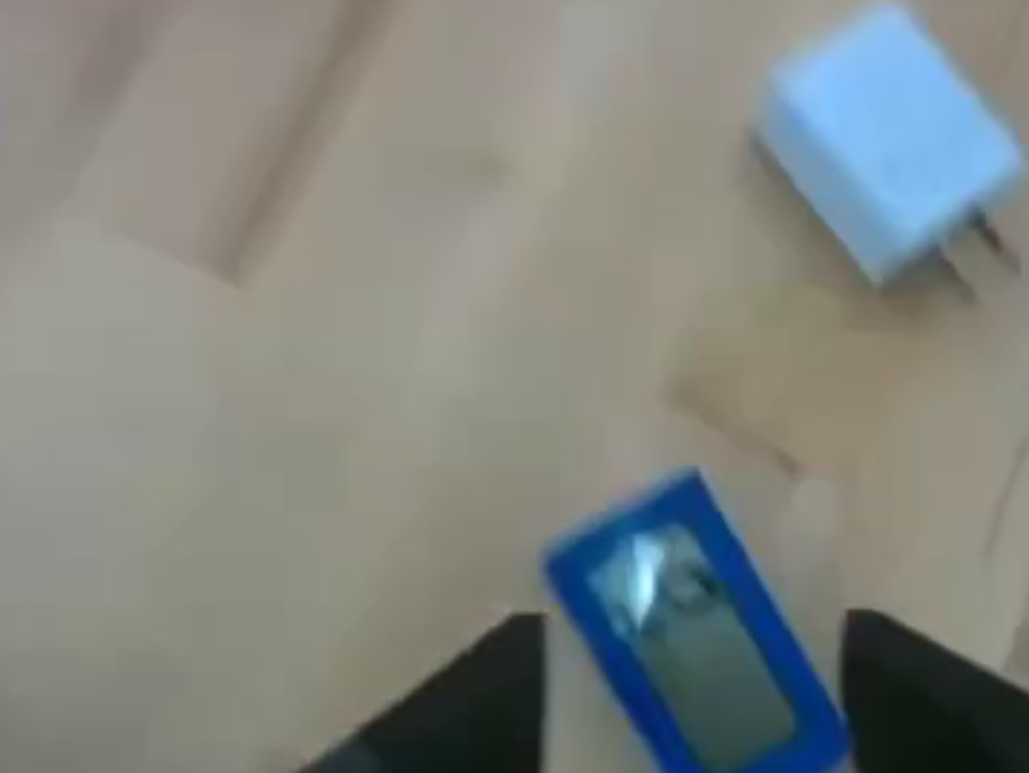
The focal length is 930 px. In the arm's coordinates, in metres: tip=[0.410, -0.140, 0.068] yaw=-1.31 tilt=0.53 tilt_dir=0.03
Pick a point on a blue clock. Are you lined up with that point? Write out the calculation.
Blue clock: pixel (653, 576)
Going straight down, the gripper lands at: (623, 646)
Gap right in the picture ≈ 0.006 m
Gap up in the picture ≈ 0.013 m
Picture right, in the arm's axes = (cos(yaw), sin(yaw)) = (cos(-1.31), sin(-1.31)) = (0.258, -0.966)
Picture up, in the arm's axes = (-sin(yaw), cos(yaw)) = (0.966, 0.258)
Move = gap right × picture right + gap up × picture up = 0.006 × (0.258, -0.966) + 0.013 × (0.966, 0.258) = (0.014, -0.002) m
New position = tip + move = (0.410, -0.140) + (0.014, -0.002) = (0.424, -0.142) m
Distance to move = √(0.014² + (-0.002)²) = 0.014 m
Lined up (within 0.02 m)? 0.014 < 0.02, so yes
